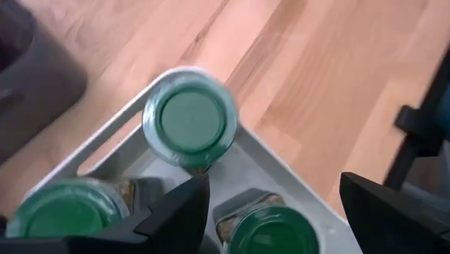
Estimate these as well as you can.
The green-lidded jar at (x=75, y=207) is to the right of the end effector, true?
nope
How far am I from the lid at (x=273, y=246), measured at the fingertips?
0.039 m
